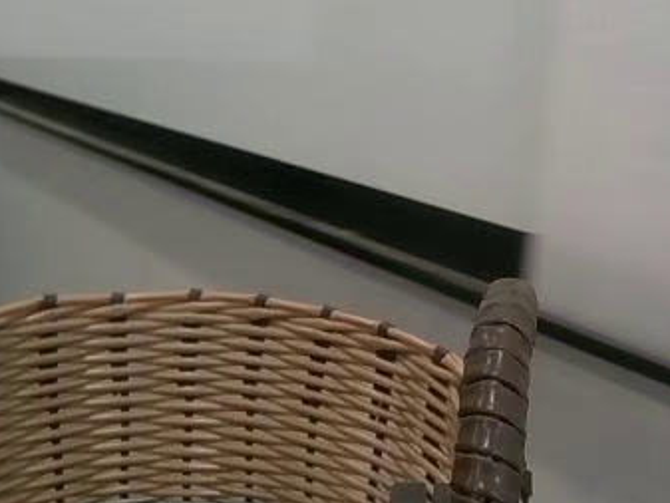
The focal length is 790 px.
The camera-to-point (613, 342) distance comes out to 17 inches.
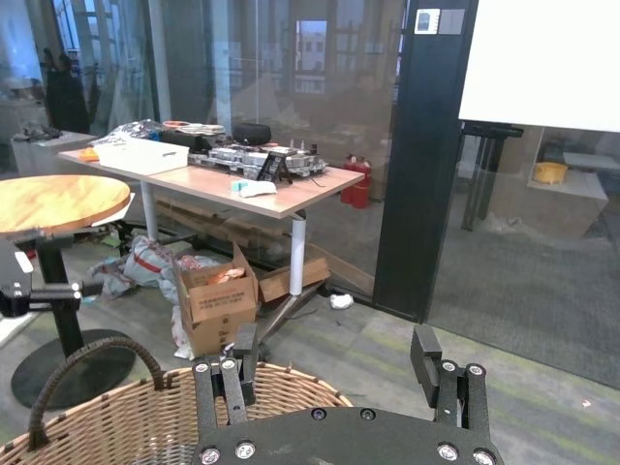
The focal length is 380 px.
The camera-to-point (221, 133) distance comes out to 76 inches.
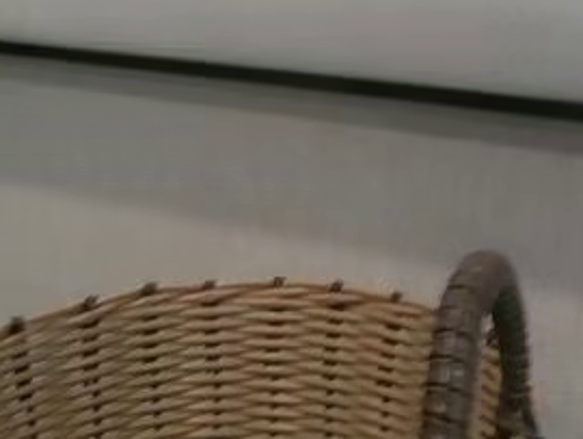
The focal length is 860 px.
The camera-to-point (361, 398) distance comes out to 19 inches.
